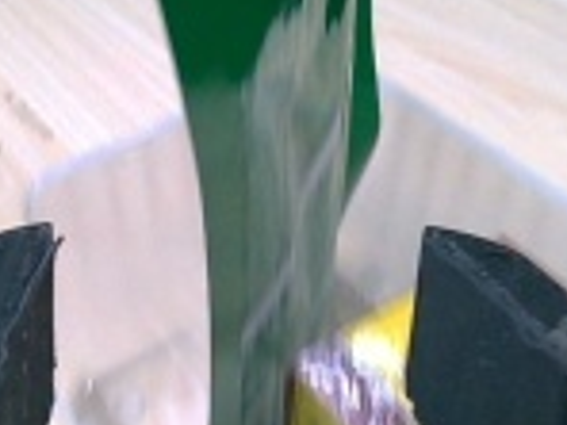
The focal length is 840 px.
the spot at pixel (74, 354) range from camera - 29.4 centimeters.
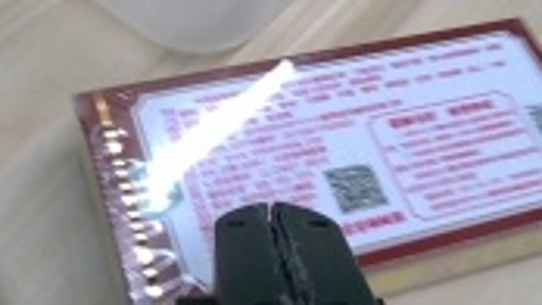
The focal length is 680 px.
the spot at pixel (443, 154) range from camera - 16.2 centimeters.
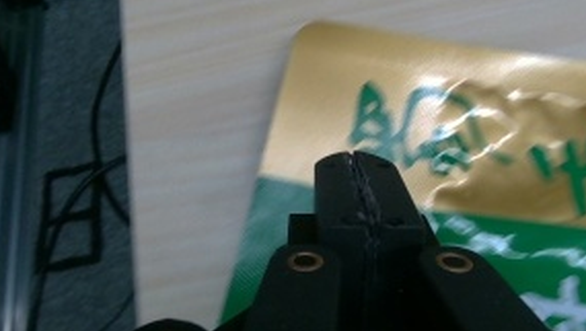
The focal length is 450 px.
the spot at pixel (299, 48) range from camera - 15.3 centimeters.
